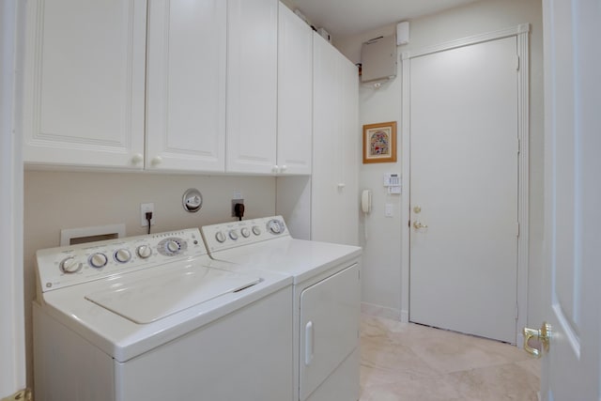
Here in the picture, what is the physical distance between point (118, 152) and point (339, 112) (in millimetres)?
1840

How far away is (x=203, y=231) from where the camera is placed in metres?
1.55

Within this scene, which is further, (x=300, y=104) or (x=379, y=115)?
(x=379, y=115)

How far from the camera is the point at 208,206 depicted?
6.02 feet

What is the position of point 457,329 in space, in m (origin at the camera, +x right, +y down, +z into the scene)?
(1.36, 1.11, 2.54)

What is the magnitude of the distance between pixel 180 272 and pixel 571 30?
1.40 meters

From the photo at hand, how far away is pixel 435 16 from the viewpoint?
257cm

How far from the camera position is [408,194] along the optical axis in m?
2.71

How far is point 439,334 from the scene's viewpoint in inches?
99.2

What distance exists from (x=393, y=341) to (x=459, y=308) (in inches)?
25.5

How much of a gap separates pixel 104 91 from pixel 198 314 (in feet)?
2.68

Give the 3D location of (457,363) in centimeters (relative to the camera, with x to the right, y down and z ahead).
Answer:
(113, 117, 211)

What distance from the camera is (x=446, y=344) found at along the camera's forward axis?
93.4 inches

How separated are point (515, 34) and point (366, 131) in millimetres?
1330

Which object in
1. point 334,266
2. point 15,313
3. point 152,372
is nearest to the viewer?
point 15,313

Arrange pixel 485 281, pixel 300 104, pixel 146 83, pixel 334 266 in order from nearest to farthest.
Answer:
pixel 146 83
pixel 334 266
pixel 300 104
pixel 485 281

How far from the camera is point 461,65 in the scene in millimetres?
2469

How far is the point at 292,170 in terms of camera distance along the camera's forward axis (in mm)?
1938

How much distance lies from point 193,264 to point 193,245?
12 centimetres

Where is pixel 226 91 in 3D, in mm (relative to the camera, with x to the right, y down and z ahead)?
(-365, -540, 1460)

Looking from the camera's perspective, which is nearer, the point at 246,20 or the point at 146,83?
the point at 146,83

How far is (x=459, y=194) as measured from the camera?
2496mm
